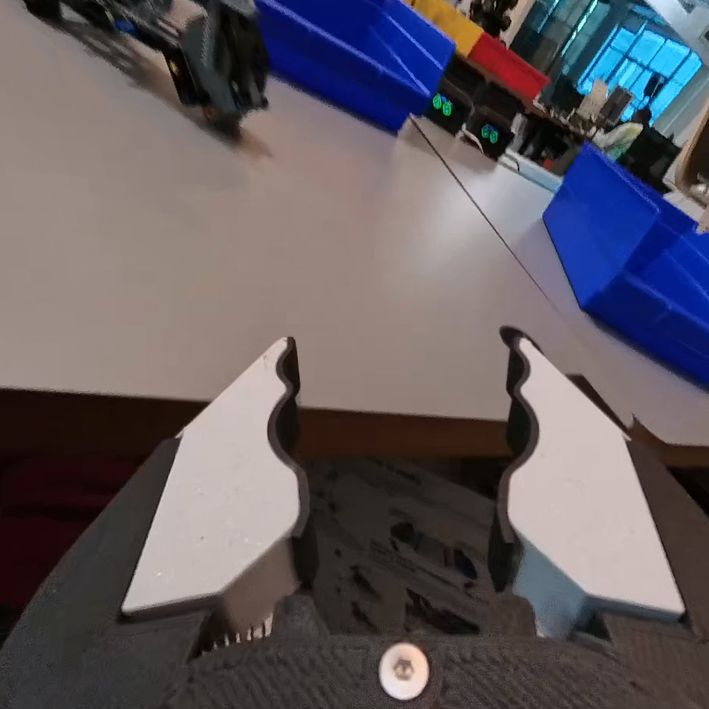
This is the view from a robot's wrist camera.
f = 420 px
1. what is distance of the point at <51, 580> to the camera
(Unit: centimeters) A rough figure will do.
7cm
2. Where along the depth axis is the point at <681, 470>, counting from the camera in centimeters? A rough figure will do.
69cm
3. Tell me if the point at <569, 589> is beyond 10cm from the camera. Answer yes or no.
no
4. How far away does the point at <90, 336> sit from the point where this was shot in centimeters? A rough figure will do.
14cm
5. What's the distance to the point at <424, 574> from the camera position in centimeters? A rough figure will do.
36cm
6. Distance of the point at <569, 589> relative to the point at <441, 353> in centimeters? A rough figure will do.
16cm
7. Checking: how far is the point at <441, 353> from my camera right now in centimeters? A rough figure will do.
21cm
